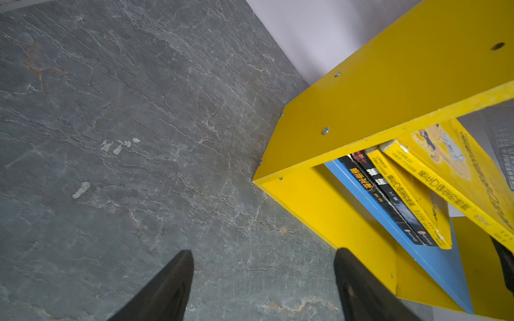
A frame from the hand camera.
Which object is farther from the gripper's fingertips in 3D space, the black book at x=352, y=166 or the yellow book at x=438, y=153?
Answer: yellow book
Tell me if the blue board at x=441, y=263 is on the left or right side of the fingertips as seen in the image.
Answer: right
Looking at the blue board at x=441, y=263, would the black book at x=352, y=166 have to come closer to the camera or go farther from it to end up there?
Answer: farther
In the image, should the yellow book at x=438, y=153 move up or down to reach the blue board at x=441, y=263?
Answer: down
